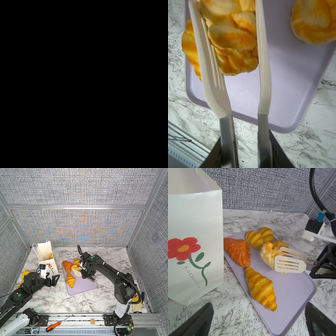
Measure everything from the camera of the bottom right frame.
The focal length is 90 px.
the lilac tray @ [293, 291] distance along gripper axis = 19.7 cm
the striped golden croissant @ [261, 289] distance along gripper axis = 14.8 cm
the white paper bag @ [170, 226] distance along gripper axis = 3.2 cm
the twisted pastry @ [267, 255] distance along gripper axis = 19.6 cm
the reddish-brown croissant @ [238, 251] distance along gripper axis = 24.4 cm
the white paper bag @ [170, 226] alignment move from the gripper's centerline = 8.4 cm to the left, 7.0 cm up
